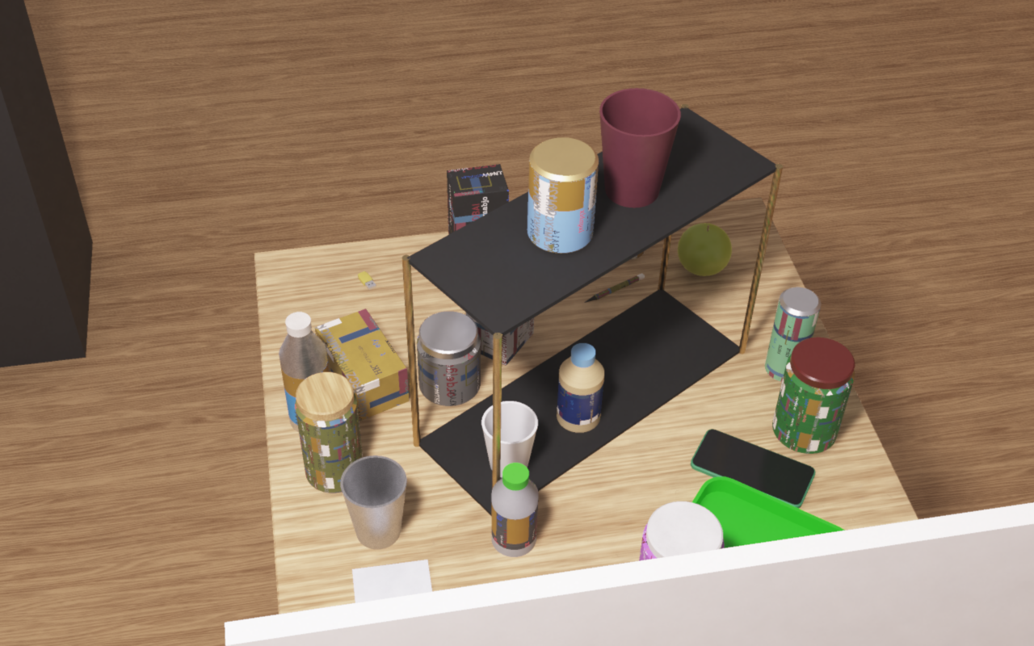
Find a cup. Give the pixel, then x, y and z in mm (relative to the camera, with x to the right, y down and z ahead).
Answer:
(512, 430), at (-6, 135, 1642)

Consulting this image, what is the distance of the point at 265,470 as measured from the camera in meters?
2.782

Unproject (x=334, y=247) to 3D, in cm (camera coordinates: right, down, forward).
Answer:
(-26.9, -11.1, 193.5)

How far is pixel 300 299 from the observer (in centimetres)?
185.7

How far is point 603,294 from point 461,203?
0.784ft

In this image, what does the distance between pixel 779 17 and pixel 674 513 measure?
293.3cm

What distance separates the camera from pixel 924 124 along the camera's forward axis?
3678 millimetres

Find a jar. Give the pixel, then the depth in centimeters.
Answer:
[813,395], 159.2 centimeters

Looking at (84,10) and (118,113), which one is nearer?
(118,113)

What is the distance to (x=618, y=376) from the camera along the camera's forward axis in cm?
175.6

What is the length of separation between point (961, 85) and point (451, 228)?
94.99 inches

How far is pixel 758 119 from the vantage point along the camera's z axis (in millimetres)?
3680

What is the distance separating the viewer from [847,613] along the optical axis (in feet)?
3.738

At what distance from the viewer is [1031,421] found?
9.564 feet

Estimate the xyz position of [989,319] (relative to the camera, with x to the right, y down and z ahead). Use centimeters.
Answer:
(112.9, -0.9, 313.8)

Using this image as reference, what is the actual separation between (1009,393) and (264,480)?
5.466ft

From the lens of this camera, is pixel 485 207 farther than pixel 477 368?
Yes

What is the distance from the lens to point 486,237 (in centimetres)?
147.3

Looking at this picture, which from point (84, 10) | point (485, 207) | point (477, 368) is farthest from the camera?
point (84, 10)
